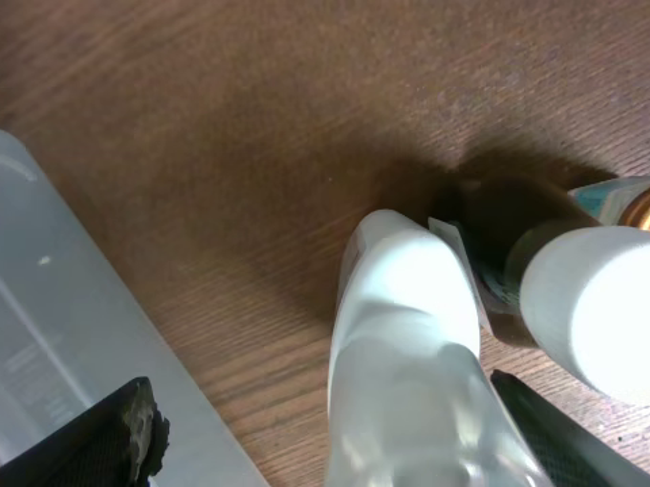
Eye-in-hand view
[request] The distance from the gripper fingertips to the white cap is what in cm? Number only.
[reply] 6.4
